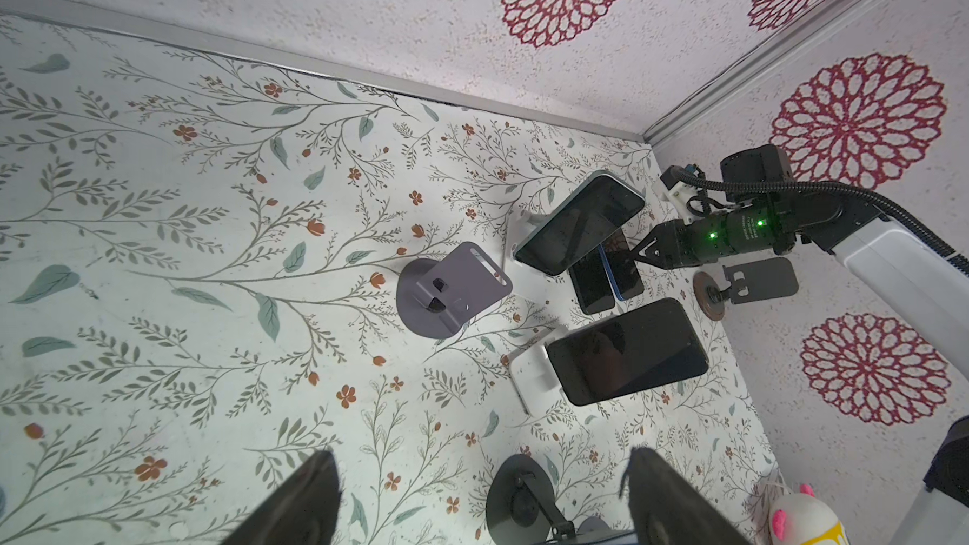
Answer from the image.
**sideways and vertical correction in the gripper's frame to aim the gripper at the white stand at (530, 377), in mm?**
right: 52 / down: 210

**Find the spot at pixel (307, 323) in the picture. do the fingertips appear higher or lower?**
lower

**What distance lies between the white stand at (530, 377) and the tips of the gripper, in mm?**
335

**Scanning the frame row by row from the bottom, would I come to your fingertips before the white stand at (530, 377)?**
yes

